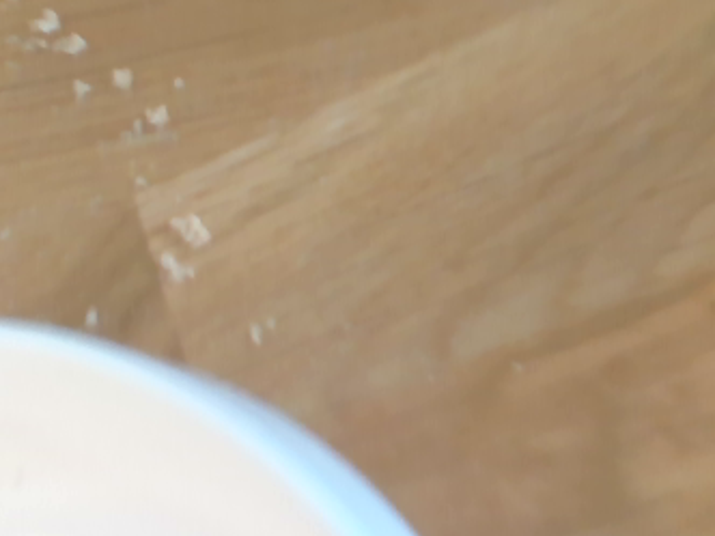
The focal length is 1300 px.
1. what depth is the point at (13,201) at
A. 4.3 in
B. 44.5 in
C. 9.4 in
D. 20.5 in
C
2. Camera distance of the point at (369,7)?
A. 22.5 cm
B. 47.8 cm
A
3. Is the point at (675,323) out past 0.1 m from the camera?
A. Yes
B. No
A
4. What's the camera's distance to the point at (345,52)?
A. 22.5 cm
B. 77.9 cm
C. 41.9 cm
A
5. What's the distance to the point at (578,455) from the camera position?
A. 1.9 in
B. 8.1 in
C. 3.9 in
B
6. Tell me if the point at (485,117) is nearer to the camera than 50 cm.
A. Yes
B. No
A
